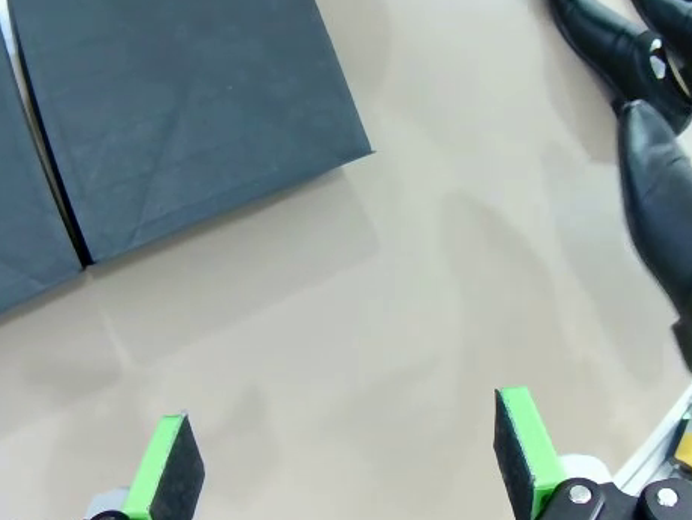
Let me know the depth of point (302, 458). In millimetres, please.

386 millimetres.

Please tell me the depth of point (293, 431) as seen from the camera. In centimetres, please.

38.9 centimetres.

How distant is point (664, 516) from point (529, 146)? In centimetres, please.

50.9 centimetres.

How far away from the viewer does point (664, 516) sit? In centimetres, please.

8.1 centimetres.

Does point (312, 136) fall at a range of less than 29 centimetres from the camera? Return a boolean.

False

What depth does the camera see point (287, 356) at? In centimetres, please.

40.1 centimetres.

